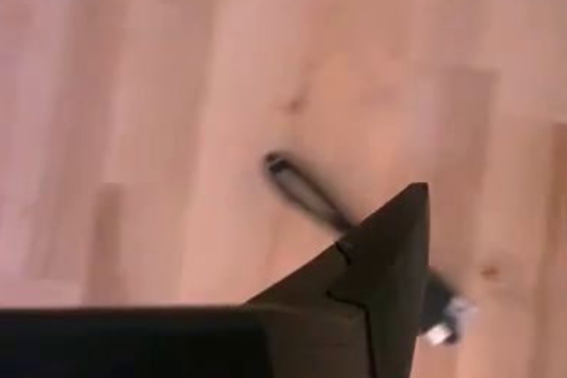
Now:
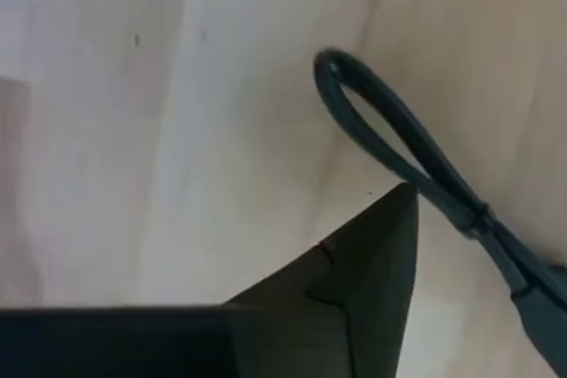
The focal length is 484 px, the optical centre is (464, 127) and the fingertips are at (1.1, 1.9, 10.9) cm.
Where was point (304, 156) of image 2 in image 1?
[265, 221]
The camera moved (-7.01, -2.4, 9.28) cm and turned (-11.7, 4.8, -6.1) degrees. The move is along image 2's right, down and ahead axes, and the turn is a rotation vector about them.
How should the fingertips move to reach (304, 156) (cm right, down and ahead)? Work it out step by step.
Match in image 1: (265, 221)
Lens distortion: small
Corrected for the turn = (265, 221) rotated by (11.7, -4.8, 6.1) degrees = (215, 99)
Parallax in x = 215 - 304 = -89 px
Pixels from centre = 215 - 464 = -249 px
Depth = (focal length * move right - pixels from centre * move ahead) / parallax = (484 * (-7.01) - (-249) * 9.28) / (-89) = (-3392.84 - (-2310.72)) / (-89) = -1082.12 / (-89) = 12.2 cm
Right of the camera = (x - centre x) * depth / focal length = (304 - 464) * 12.2 / 484 = -4.0 cm
Down from the camera = (y - centre y) * depth / focal length = (156 - 127) * 12.2 / 484 = 0.7 cm
From the fingertips = (right, down, depth) - fingertips = (-4.0, 0.7, 12.2) - (1.1, 1.9, 10.9) = (-5.1, -1.2, 1.3) cm
Between the fingers? no
